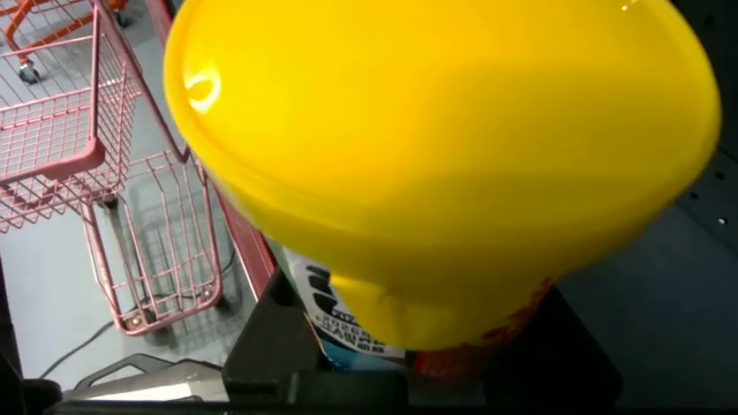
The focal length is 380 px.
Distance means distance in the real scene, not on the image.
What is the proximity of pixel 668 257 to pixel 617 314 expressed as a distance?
0.197ft

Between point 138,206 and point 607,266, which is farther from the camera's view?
point 138,206

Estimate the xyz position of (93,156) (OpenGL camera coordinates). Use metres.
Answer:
(-0.390, 0.073, -0.538)

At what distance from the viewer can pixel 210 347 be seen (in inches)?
44.97

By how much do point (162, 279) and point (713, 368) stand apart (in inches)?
51.92

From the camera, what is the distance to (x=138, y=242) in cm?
127.3

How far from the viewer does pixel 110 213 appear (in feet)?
4.33

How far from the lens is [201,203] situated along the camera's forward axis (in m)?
1.31

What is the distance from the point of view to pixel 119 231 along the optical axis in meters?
1.29

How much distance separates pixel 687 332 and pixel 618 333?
40 mm

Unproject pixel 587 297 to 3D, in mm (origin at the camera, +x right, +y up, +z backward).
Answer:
(142, -58, -247)

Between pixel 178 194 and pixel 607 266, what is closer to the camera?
pixel 607 266

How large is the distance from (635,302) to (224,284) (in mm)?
1159

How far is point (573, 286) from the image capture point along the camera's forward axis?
0.25 m

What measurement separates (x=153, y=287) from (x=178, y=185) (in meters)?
0.37

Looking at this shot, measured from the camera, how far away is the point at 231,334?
3.747 feet

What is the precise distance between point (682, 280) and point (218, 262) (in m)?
1.17

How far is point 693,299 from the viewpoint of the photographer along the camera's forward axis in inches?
9.55

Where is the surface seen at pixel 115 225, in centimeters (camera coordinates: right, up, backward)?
(-86.5, -6.0, -129.8)

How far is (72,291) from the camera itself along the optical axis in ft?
3.94

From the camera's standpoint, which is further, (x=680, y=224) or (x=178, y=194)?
(x=178, y=194)
